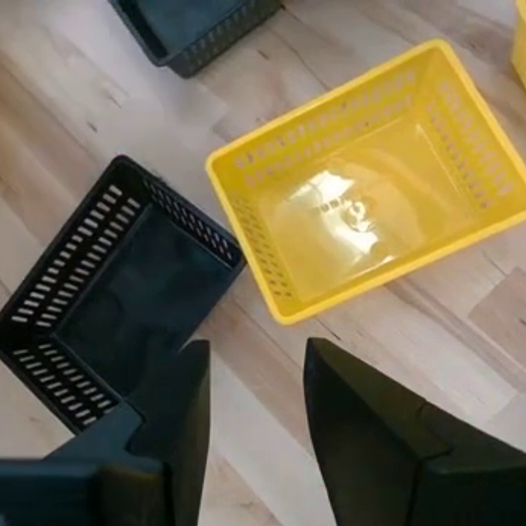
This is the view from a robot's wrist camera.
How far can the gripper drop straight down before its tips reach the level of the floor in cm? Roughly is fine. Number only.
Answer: 23
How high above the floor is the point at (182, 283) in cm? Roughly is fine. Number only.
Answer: 0
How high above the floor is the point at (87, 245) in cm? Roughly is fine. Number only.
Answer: 3
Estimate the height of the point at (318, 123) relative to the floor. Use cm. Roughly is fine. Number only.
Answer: 3
